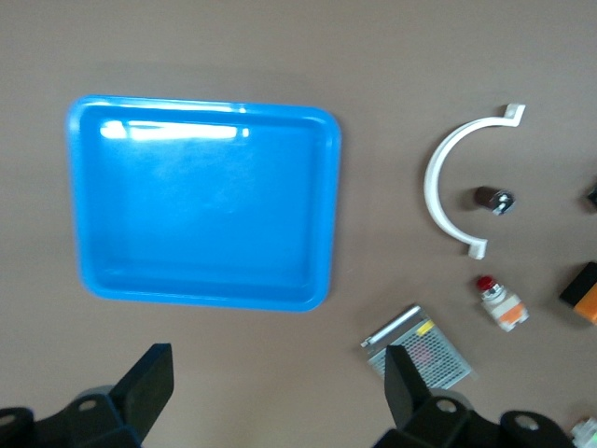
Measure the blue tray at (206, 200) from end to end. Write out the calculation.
Actual size ≈ 33.5 cm
Opposite edges: (74, 197), (334, 210)
Size in pixels = √((334 − 74)² + (210 − 197)²) = 260 px
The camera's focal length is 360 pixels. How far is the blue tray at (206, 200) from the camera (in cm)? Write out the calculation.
Distance = focal length × actual size / size in pixels = 360 × 33.5 / 260 = 46.4 cm
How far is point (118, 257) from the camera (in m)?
0.507
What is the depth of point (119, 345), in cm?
54.1
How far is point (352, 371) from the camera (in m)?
0.546
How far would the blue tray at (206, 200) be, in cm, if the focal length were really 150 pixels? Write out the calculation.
Distance = focal length × actual size / size in pixels = 150 × 33.5 / 260 = 19.3 cm
